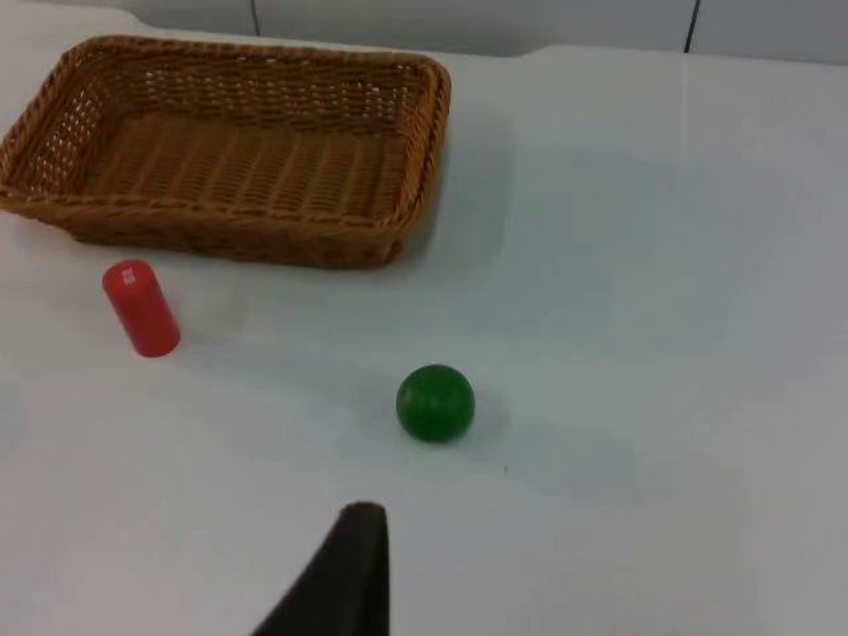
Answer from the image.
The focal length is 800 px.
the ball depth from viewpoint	44 cm
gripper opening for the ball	4 cm
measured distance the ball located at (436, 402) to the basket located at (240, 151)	30 cm
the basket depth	63 cm
